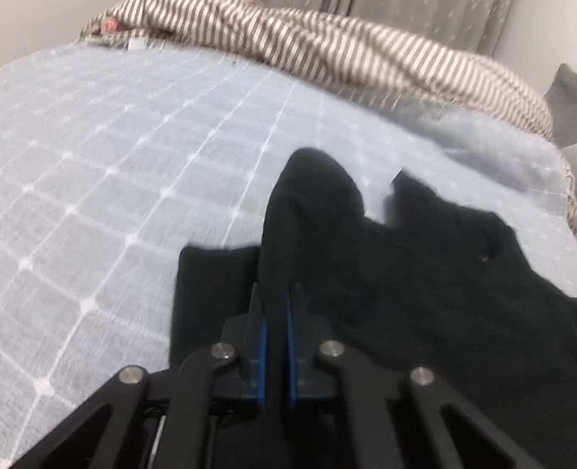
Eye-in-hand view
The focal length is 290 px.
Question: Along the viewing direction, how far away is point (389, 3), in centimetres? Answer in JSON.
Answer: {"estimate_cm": 145.6}

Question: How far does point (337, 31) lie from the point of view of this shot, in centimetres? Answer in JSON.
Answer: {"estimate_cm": 61.9}

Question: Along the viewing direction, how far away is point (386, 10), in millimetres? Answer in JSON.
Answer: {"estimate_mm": 1501}

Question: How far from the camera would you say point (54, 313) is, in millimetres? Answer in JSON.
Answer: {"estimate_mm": 133}

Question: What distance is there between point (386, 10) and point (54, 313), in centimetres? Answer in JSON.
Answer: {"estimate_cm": 225.3}

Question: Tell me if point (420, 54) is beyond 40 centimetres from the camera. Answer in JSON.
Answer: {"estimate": true}

